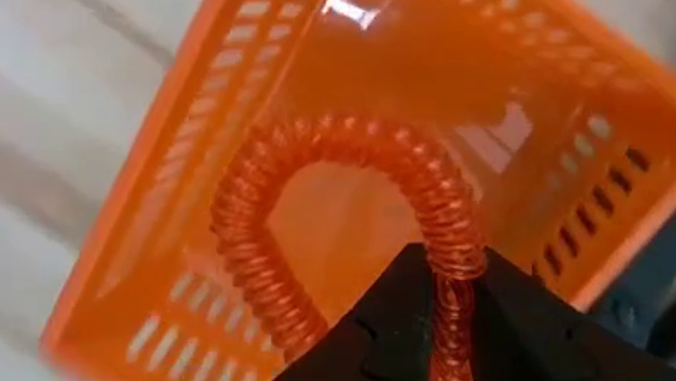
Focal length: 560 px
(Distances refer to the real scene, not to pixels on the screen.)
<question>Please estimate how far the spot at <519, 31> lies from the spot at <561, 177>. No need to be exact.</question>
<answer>5 centimetres</answer>
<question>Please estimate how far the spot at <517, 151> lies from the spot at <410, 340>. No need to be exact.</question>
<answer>12 centimetres</answer>
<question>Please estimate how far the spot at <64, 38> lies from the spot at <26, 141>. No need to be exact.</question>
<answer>4 centimetres</answer>
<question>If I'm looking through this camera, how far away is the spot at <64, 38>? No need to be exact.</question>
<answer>19 centimetres</answer>
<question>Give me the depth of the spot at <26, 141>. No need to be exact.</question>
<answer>20 centimetres</answer>
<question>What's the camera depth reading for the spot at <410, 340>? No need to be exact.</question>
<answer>7 centimetres</answer>
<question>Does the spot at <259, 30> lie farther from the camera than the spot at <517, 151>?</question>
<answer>no</answer>
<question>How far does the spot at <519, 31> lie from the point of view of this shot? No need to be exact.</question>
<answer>15 centimetres</answer>
